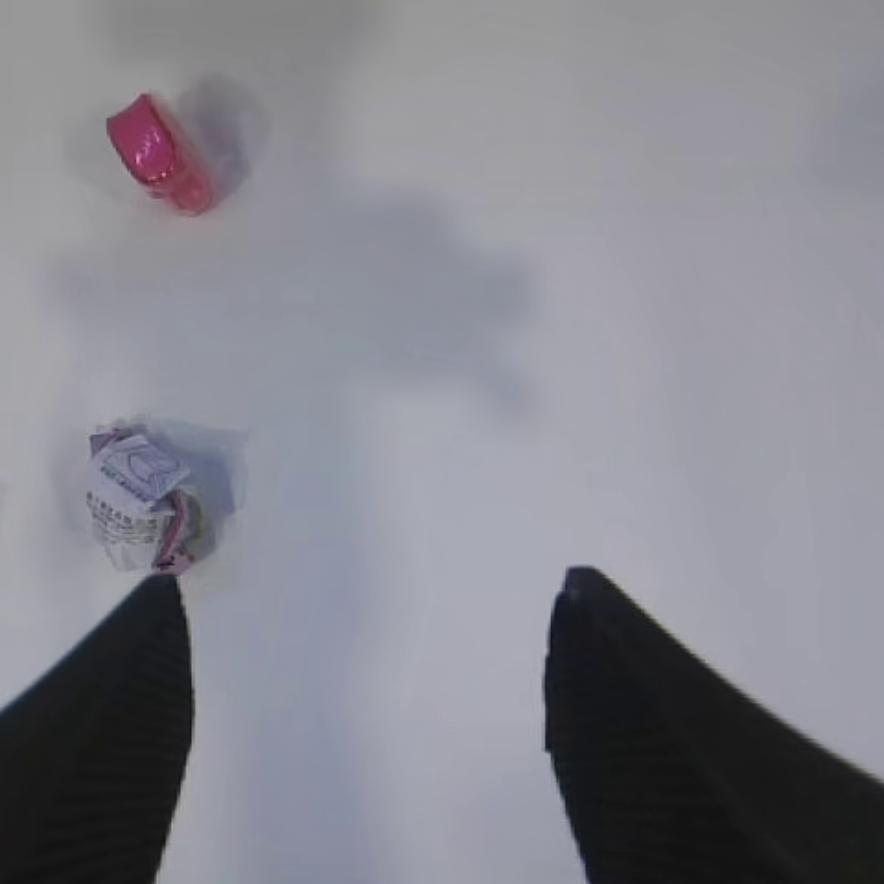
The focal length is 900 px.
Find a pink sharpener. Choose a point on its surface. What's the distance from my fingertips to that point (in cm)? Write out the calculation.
Where the fingertips would meet: at (361, 595), depth: about 12.1 cm
Pink sharpener: at (148, 137), depth: about 29.9 cm
Ahead = object depth - fingertip depth = 29.9 - 12.1 = 17.8 cm
Right of the fingertips: about -7.2 cm
Down from the fingertips: about -11.4 cm
Distance = sqrt(ahead^2 + right^2 + down^2) = sqrt(17.8^2 + (-7.2)^2 + (-11.4)^2) = 22.3 cm
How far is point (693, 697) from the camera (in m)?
0.085
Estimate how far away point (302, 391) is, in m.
0.327
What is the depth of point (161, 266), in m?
0.333
